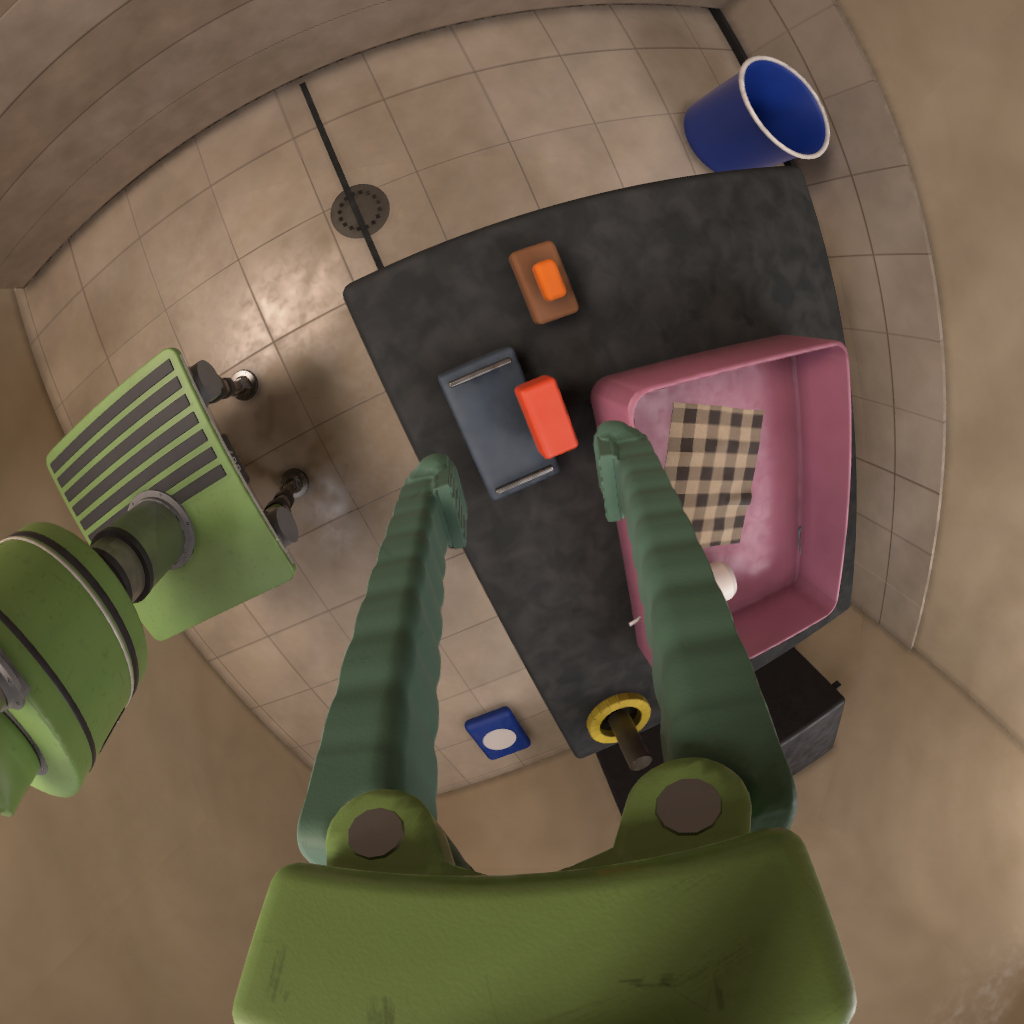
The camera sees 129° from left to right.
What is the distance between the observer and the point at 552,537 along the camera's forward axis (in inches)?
26.34

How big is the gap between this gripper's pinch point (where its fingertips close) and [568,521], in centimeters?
43.8

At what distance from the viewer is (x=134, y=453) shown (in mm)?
746

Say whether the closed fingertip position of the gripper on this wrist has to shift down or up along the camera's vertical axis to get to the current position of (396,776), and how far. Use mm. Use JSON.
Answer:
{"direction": "down", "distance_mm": 66}

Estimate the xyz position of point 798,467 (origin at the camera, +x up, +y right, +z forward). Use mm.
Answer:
(79, 511, 695)

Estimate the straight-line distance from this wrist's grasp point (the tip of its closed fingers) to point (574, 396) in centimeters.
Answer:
39.5

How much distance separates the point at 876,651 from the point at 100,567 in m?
2.782

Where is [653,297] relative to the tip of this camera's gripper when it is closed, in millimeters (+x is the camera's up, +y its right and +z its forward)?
(279, 187, 326)

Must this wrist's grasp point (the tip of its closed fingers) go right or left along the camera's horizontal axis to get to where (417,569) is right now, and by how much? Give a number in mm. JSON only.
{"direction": "left", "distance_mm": 38}

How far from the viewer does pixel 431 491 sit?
0.204m

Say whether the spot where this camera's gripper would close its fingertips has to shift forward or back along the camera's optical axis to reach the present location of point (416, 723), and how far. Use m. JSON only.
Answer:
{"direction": "back", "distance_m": 0.143}

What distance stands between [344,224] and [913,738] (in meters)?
2.857

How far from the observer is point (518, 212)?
1.158m

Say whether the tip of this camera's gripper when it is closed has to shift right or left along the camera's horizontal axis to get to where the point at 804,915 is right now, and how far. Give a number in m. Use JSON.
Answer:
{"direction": "right", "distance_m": 0.021}

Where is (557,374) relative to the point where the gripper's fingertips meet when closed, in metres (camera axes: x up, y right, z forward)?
(0.164, 0.052, 0.347)

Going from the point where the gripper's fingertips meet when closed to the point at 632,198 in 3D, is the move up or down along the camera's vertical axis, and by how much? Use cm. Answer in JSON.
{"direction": "up", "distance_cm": 40.9}

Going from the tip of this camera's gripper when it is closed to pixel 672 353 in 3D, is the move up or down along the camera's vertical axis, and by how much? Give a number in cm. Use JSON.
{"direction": "up", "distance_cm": 20.9}

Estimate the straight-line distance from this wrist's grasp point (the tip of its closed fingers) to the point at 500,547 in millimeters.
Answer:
434

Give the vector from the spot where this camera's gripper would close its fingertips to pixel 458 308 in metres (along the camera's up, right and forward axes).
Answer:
(0.237, -0.076, 0.294)

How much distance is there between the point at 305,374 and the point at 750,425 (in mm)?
1197
